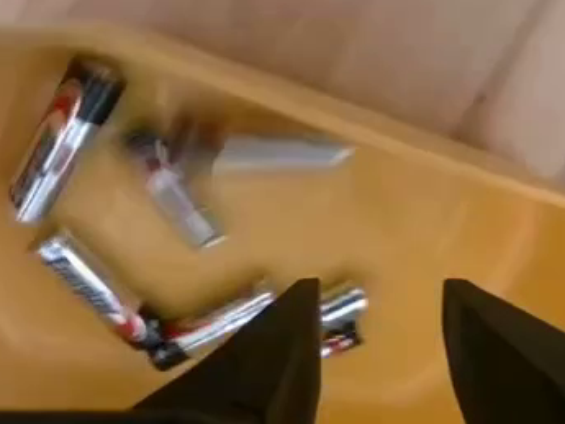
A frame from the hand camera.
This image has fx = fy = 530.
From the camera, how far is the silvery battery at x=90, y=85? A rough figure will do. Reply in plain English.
The silvery battery at x=90, y=85 lies at roughly 15 cm from the camera.
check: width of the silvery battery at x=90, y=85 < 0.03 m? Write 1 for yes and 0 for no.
1
